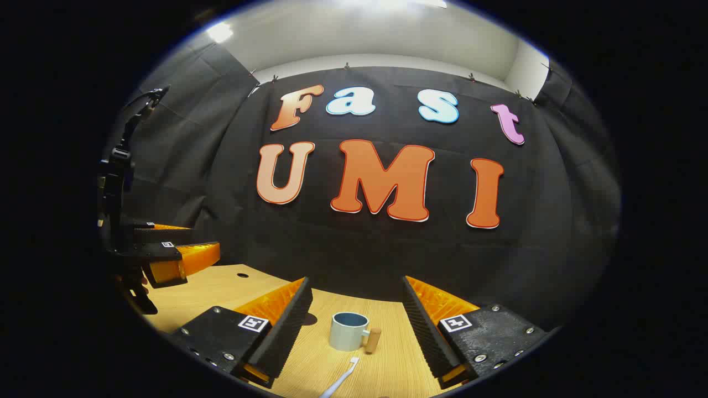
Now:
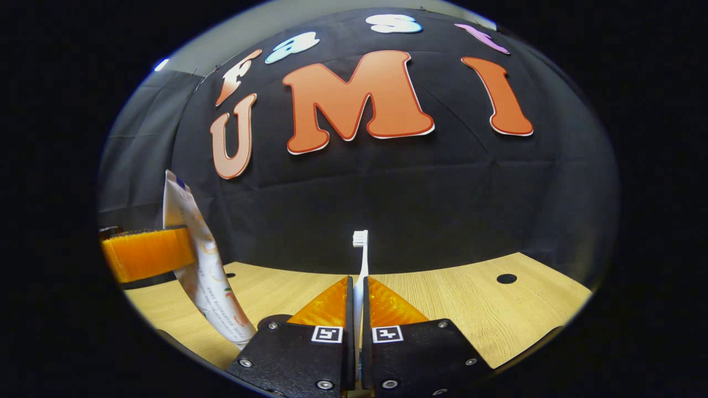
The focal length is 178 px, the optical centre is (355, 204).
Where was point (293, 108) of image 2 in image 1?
[343, 174]
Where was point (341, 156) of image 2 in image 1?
[364, 220]
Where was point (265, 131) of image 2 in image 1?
[315, 181]
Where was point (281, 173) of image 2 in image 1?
[318, 217]
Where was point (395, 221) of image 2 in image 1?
[383, 268]
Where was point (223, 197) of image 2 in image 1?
[254, 212]
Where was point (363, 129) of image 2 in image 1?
[385, 209]
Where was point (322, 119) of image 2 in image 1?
[360, 192]
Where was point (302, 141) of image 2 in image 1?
[342, 203]
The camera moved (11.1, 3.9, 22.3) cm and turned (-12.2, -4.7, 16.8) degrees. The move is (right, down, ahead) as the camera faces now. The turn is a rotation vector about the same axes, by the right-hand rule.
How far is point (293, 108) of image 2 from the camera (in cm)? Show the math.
In image 1: (343, 174)
Lens distortion: too large to triangulate
Depth ~ 37.5 cm
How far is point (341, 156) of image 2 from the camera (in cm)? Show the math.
In image 1: (364, 220)
Lens distortion: too large to triangulate
Depth ~ 39.0 cm
